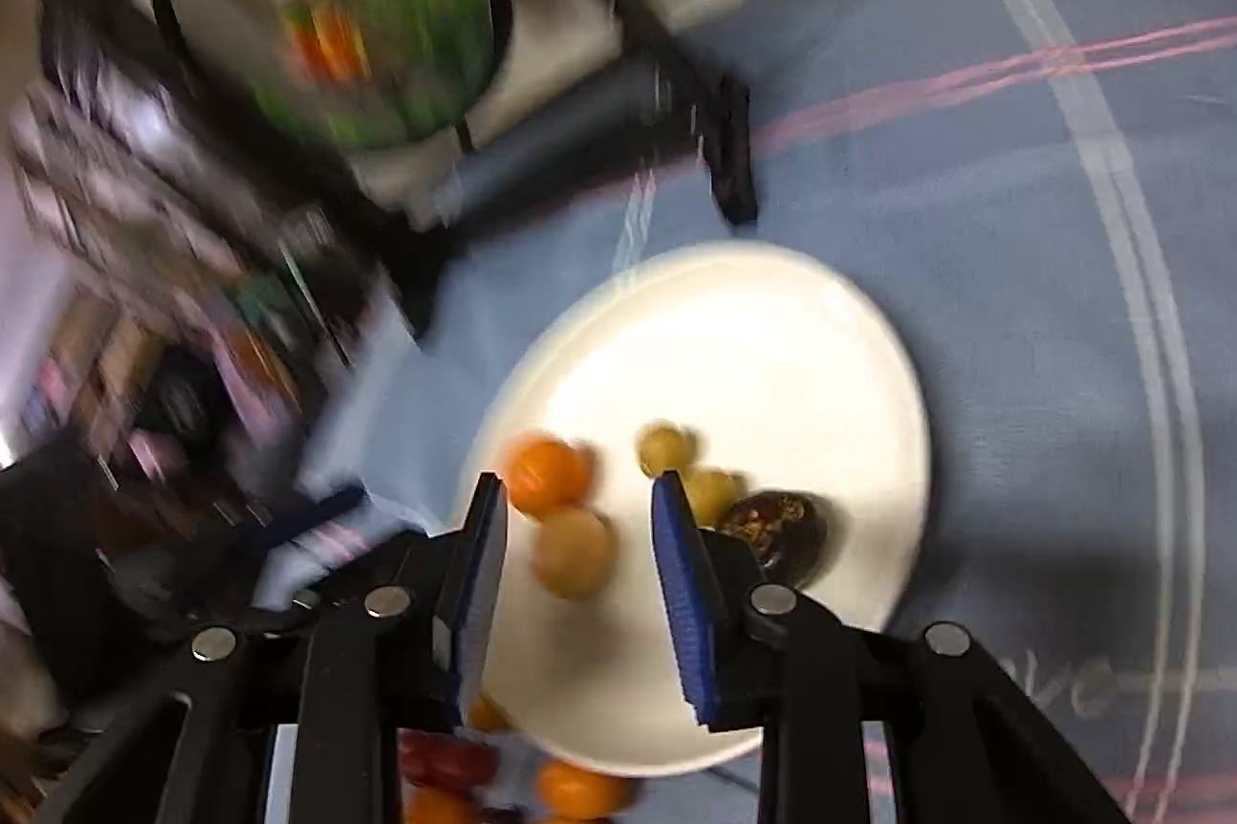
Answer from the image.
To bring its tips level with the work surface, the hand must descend 14.0 cm.
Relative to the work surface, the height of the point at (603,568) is 1.9 cm.
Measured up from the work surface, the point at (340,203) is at 14.9 cm.
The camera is 23.1 cm above the work surface.
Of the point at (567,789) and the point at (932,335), the point at (567,789) is higher.
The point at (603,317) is 3.0 cm above the work surface.
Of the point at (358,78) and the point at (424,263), the point at (358,78) is higher.
